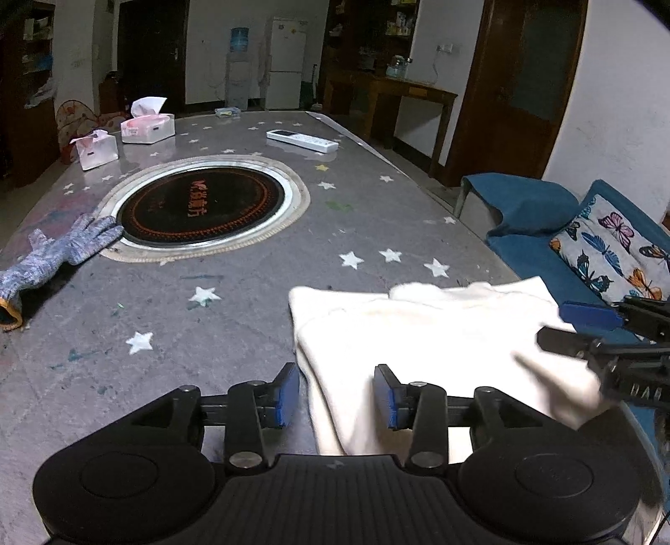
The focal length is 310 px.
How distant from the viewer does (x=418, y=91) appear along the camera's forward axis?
181.7cm

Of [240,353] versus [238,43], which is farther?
[238,43]

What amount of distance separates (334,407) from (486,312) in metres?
0.14

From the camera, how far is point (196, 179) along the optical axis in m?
0.42

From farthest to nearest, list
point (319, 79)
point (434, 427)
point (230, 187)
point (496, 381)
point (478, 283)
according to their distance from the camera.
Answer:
point (319, 79), point (230, 187), point (478, 283), point (496, 381), point (434, 427)

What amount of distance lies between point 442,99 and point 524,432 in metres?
2.52

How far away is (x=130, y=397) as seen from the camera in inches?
6.58

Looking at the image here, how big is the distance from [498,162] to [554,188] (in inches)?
36.43

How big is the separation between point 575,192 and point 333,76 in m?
1.98

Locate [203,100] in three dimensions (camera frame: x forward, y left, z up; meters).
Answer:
(3.593, 1.951, 2.831)

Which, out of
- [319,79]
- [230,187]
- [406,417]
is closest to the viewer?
[406,417]

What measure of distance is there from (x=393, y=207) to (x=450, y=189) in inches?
86.05

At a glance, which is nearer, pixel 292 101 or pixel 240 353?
pixel 240 353

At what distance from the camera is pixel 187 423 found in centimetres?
7.1

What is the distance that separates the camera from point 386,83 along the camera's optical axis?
1.71 m

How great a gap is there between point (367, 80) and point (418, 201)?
1807 millimetres

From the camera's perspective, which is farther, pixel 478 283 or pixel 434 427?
pixel 478 283

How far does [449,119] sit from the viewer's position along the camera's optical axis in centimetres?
206.4

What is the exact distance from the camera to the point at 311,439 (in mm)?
170

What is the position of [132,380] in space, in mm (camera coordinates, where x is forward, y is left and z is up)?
(177, 143, -59)

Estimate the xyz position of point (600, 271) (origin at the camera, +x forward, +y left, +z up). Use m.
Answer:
(0.927, -1.071, 0.098)

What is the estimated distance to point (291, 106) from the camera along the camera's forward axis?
3.81m

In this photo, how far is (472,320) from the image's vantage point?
0.22m
